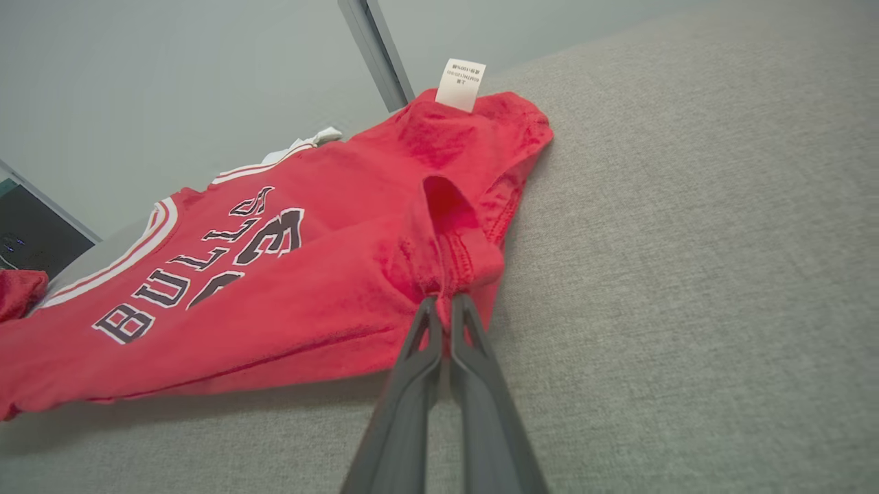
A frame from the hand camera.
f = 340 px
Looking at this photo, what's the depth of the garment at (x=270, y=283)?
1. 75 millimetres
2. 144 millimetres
2
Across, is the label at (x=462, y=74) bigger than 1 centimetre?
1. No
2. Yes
2
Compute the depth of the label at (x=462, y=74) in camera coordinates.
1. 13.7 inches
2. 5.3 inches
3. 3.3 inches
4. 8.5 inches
4
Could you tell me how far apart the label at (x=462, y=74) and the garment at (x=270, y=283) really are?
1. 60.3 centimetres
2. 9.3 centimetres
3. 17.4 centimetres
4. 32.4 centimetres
3
